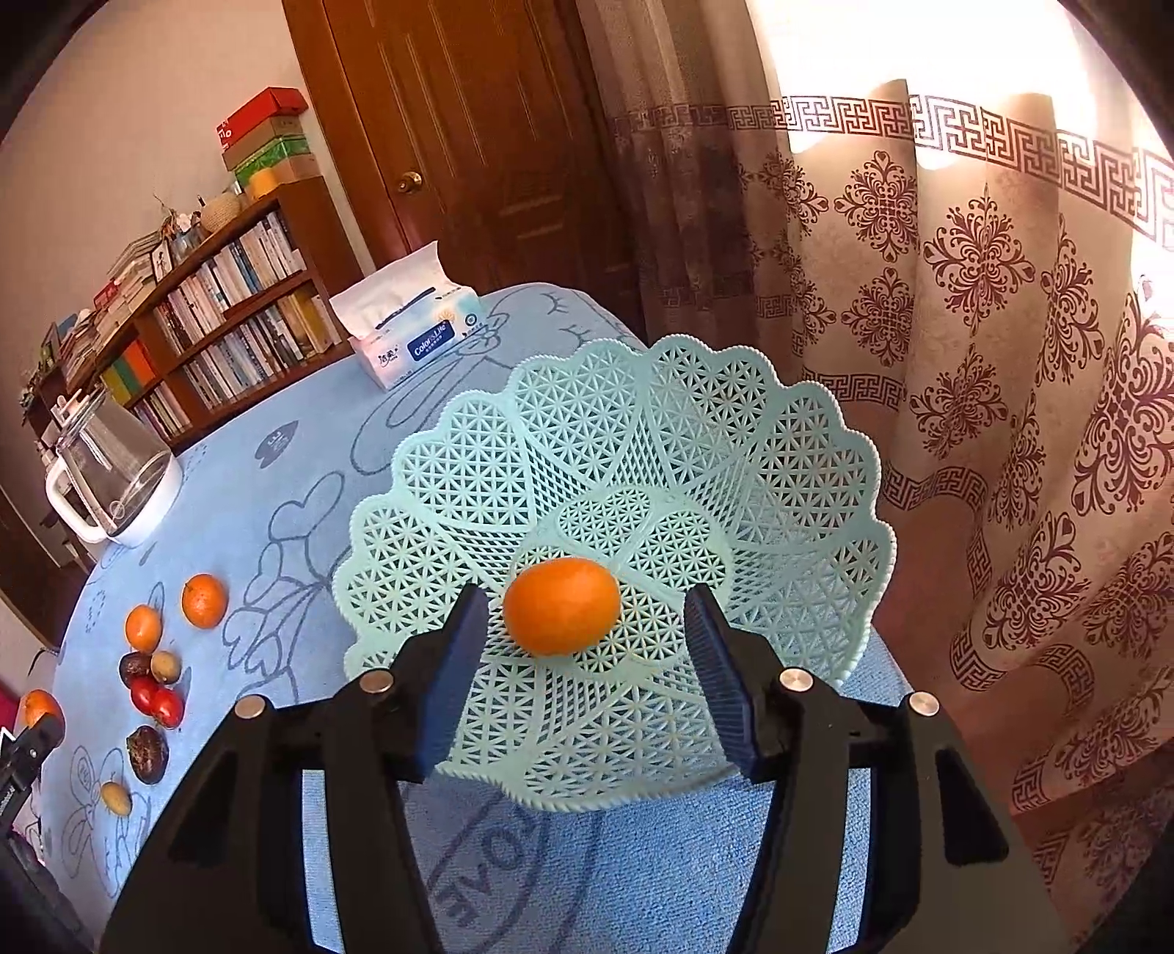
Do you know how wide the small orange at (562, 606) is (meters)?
0.044 meters.
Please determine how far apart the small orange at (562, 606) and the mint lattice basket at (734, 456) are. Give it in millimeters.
114 millimeters.
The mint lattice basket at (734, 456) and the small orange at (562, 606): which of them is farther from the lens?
The mint lattice basket.
